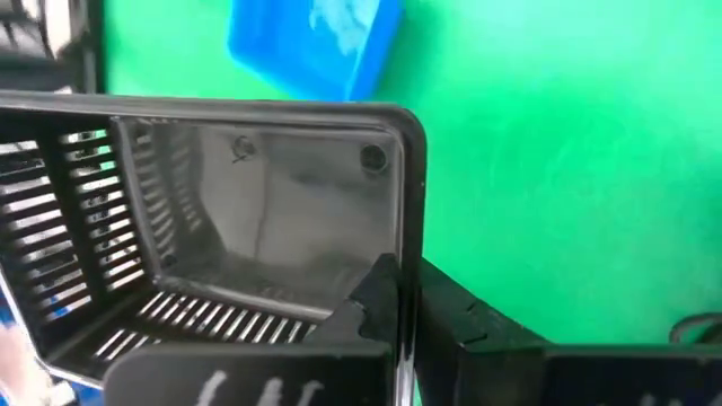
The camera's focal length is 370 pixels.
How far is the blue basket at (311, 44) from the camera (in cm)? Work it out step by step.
Actual span ≈ 15.7 cm
Opposite edges: (230, 50), (387, 50)
Apparent span = 387 − 230 = 157 px
Depth = focal length × actual span ÷ apparent span = 370 × 15.7 ÷ 157 = 37.0 cm
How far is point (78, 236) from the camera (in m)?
0.177
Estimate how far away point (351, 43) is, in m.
0.356
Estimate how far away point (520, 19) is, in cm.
28.5
